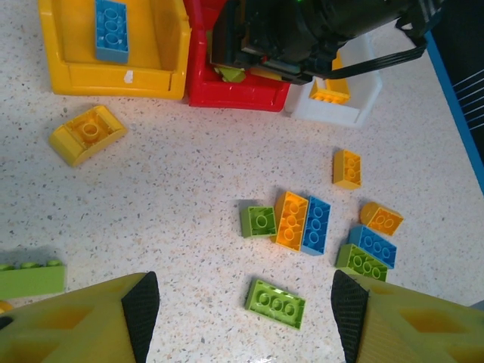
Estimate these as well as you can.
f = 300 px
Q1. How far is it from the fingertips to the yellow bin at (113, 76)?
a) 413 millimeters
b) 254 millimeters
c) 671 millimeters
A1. b

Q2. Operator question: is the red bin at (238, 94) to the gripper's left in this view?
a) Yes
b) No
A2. a

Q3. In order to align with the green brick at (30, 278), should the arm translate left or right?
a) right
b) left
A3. b

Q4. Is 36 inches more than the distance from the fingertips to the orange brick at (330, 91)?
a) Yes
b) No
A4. a

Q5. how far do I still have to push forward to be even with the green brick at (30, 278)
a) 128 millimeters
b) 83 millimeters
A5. b

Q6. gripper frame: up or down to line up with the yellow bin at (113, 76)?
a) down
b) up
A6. b

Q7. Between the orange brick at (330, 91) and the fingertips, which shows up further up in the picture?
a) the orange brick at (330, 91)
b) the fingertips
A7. a

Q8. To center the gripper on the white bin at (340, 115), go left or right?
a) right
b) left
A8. a

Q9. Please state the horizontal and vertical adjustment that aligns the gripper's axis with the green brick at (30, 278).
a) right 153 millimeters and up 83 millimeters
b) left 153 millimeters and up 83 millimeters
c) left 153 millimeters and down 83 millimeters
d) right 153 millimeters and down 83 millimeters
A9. c

